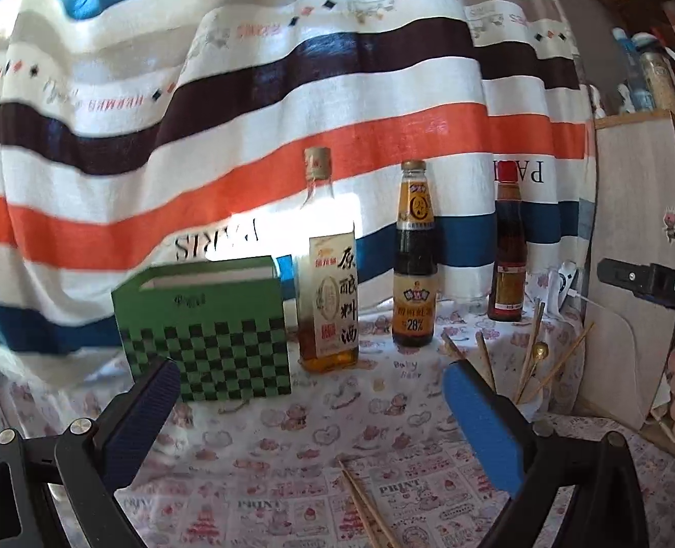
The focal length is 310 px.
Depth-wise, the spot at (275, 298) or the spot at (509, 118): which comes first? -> spot at (275, 298)
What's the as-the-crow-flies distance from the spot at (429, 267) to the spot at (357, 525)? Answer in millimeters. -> 322
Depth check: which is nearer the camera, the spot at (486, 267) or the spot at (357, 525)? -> spot at (357, 525)
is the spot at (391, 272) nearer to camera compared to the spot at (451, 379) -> No.
